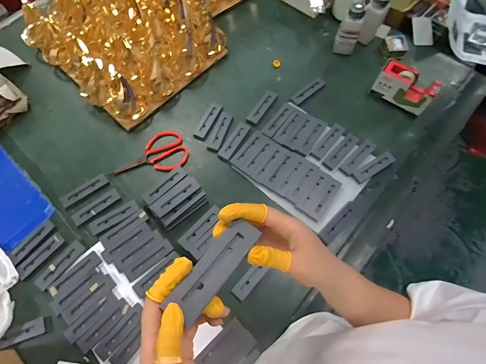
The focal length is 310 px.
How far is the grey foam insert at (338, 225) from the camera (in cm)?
66.1
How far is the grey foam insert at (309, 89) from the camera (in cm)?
80.3
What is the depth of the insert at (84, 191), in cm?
69.5
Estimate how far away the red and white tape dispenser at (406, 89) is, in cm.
75.5
